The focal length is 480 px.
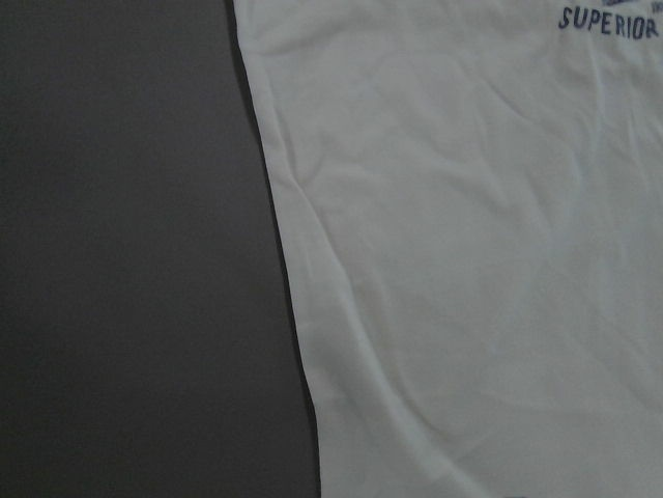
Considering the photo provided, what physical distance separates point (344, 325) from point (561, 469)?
0.365 feet

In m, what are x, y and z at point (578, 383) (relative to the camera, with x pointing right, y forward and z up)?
(0.107, 0.208, -0.057)

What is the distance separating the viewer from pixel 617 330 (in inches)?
8.46

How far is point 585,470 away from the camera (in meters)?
0.204

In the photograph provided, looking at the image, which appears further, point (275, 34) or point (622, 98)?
point (622, 98)

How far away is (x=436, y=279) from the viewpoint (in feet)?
0.661

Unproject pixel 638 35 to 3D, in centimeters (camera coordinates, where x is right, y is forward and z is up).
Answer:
(14.7, 22.9, 10.3)

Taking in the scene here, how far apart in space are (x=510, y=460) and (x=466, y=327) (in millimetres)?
57

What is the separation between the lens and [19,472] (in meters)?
0.169

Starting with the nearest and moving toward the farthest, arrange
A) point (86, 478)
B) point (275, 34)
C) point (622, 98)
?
point (86, 478)
point (275, 34)
point (622, 98)

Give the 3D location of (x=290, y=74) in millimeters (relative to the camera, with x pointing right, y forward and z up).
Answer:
(-17, 197, 73)

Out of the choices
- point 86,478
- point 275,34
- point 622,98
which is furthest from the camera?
point 622,98

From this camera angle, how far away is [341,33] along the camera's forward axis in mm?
202

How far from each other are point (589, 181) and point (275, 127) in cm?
14.3

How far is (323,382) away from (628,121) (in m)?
0.183

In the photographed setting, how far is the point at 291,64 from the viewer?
198 millimetres

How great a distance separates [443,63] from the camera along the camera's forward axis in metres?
0.211

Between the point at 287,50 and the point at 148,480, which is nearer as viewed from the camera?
the point at 148,480

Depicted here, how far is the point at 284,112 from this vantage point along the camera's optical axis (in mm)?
195

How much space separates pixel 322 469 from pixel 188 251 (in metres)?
0.098

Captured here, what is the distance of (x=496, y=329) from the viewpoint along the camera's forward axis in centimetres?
20.4

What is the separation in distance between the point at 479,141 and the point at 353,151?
5.7 cm

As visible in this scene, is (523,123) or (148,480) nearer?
(148,480)
